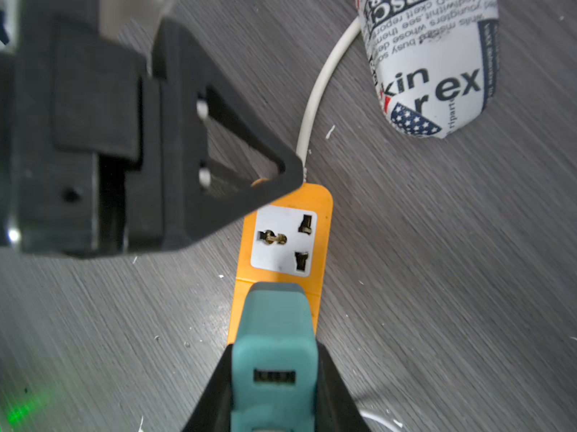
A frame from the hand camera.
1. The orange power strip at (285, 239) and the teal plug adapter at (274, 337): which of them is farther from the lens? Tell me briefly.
That would be the orange power strip.
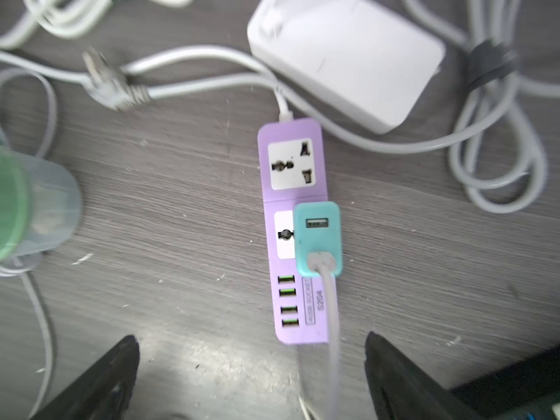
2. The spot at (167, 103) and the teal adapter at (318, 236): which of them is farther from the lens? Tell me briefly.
That would be the spot at (167, 103).
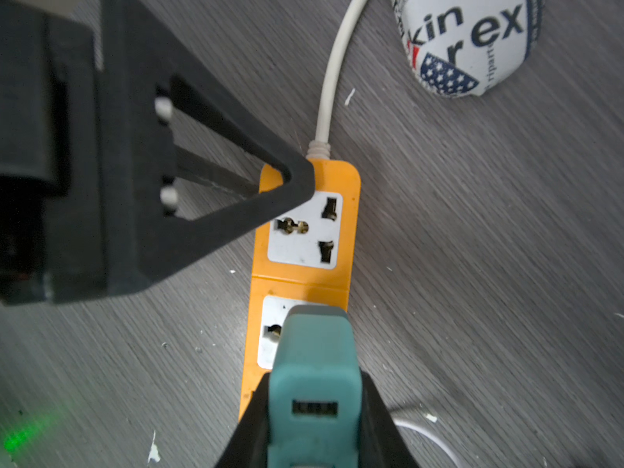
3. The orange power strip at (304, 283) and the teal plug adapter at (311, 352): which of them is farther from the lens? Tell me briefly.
That would be the orange power strip.
